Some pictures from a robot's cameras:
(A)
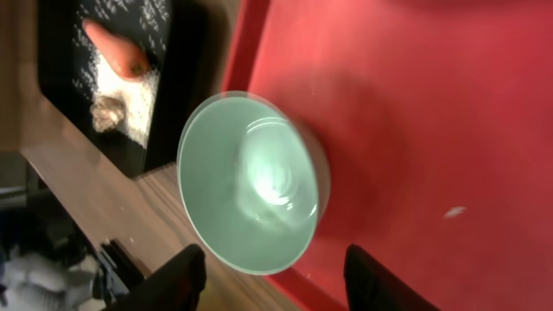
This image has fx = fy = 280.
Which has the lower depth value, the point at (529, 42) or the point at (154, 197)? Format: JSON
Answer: {"value": "point at (529, 42)"}
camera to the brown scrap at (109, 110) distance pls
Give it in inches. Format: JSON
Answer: {"value_in": 12.7}
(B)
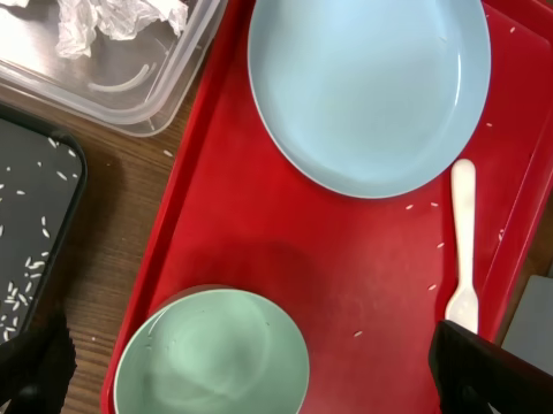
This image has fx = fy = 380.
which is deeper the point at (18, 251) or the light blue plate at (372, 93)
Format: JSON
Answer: {"value": "light blue plate at (372, 93)"}
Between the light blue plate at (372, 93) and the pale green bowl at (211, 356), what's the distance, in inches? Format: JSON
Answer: {"value_in": 8.9}
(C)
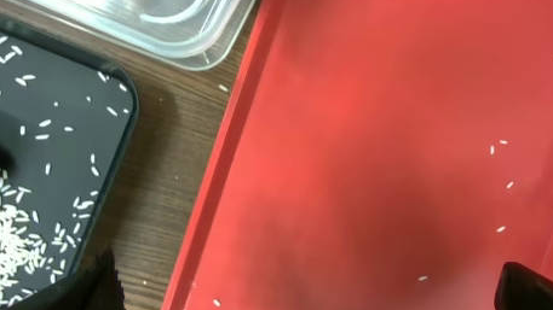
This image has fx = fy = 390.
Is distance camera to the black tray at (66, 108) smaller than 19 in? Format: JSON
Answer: {"value": true}
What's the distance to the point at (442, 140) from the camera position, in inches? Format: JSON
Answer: {"value_in": 11.0}
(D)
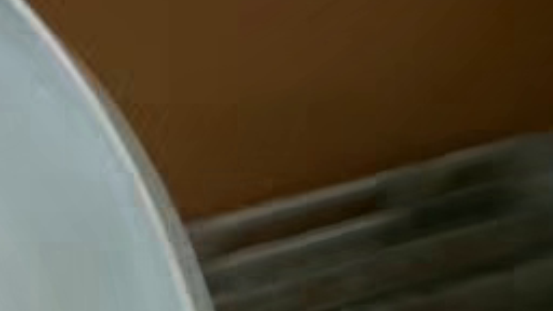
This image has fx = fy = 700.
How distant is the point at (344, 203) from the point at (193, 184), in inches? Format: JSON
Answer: {"value_in": 5.2}
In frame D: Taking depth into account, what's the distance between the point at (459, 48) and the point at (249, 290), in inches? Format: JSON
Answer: {"value_in": 9.7}
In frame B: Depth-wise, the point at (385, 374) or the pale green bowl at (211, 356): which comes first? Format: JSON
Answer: {"value": "pale green bowl at (211, 356)"}
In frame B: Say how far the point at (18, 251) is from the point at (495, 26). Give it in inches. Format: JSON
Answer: {"value_in": 15.3}
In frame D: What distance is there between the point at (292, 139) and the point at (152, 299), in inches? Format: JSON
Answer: {"value_in": 17.0}
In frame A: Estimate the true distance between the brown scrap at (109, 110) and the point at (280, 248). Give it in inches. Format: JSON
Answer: {"value_in": 10.1}
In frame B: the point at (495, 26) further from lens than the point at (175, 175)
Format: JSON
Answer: {"value": true}
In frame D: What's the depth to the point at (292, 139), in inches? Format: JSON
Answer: {"value_in": 21.2}
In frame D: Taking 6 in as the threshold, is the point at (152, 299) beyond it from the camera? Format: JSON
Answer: {"value": false}
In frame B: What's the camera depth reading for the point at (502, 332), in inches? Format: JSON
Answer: {"value_in": 14.1}
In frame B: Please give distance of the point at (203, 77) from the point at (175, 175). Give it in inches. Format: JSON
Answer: {"value_in": 2.5}
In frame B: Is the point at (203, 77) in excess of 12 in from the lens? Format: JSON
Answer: {"value": false}
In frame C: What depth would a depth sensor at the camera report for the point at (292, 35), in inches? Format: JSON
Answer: {"value_in": 9.9}
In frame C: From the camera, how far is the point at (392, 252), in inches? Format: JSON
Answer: {"value_in": 11.3}
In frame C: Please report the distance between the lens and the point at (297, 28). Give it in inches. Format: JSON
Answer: {"value_in": 9.9}
